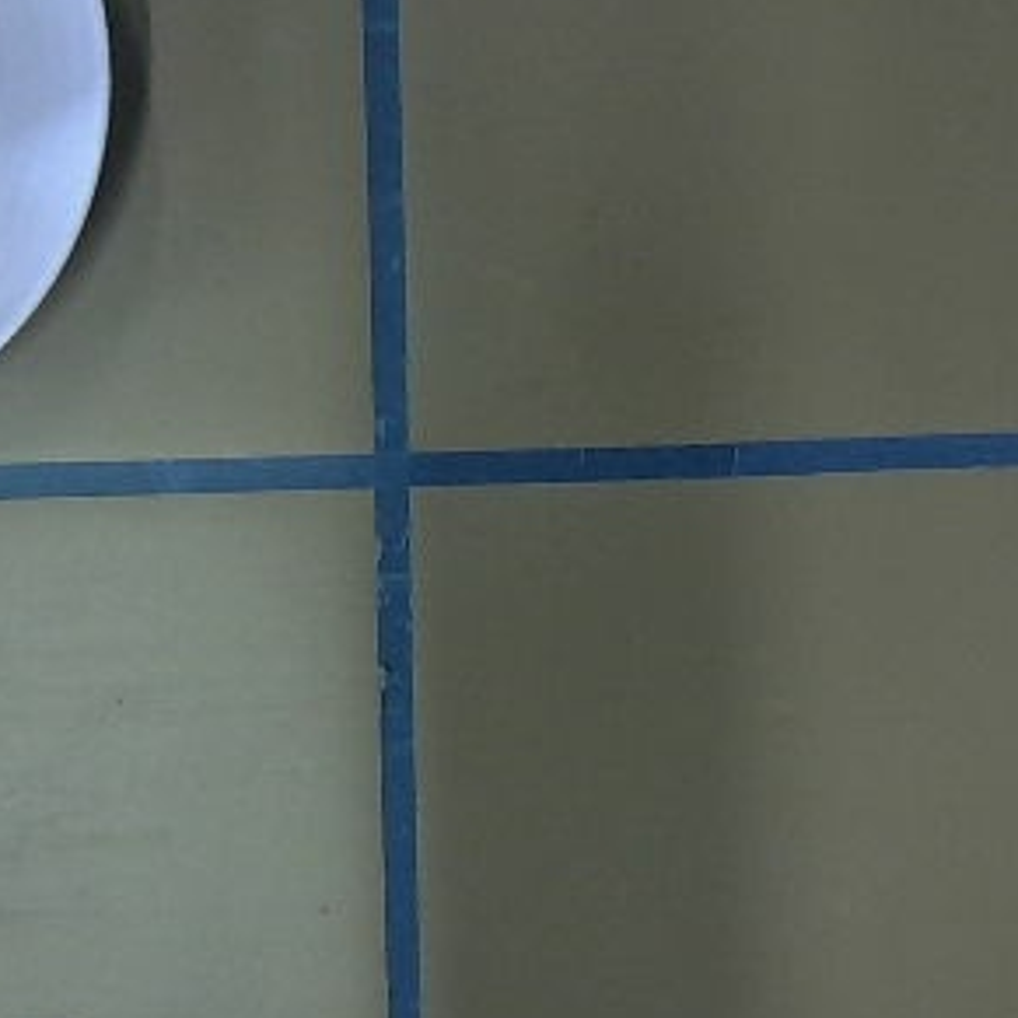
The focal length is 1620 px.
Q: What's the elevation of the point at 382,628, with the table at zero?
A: Roughly 0.0 centimetres
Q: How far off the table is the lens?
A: Roughly 45.2 centimetres
